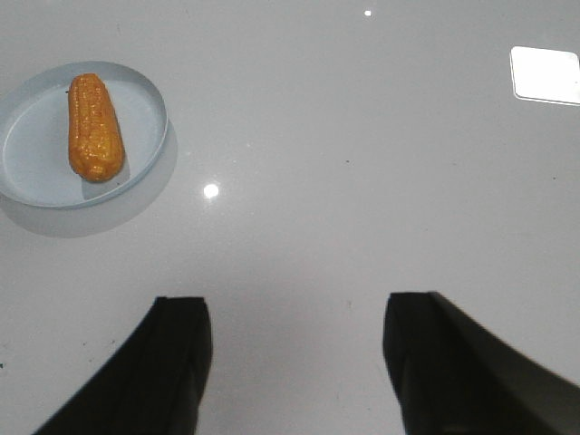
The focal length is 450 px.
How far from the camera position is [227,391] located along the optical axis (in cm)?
35.3

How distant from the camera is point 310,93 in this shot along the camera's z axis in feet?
1.66

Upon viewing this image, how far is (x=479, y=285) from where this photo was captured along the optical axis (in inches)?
15.66

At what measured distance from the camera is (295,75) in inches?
20.41

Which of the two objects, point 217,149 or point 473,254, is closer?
point 473,254

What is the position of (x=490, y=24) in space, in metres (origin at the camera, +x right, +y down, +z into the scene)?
(0.255, -0.228, 0.565)

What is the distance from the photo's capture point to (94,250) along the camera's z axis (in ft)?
1.35

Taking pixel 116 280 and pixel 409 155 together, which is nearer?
pixel 116 280

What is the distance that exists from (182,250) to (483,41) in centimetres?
43.7

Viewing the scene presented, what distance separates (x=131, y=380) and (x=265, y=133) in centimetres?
40.9

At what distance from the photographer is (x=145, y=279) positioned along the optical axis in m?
0.40

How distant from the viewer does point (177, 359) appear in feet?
0.29

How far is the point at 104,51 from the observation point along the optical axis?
535 millimetres

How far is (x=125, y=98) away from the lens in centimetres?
49.9

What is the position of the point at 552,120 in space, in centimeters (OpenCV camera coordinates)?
(28.8, -9.4, 49.0)

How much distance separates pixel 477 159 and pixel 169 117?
0.33 metres

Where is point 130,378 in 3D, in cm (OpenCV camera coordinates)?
(-2.9, 3.2, 8.3)

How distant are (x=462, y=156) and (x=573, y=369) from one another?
8.49 inches

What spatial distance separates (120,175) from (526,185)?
40.6 centimetres

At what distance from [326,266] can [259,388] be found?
0.384 feet

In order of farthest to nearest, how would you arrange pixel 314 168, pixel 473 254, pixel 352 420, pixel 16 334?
1. pixel 314 168
2. pixel 473 254
3. pixel 16 334
4. pixel 352 420

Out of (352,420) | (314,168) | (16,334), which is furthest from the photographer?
(314,168)

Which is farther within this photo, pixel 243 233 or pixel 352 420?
pixel 243 233
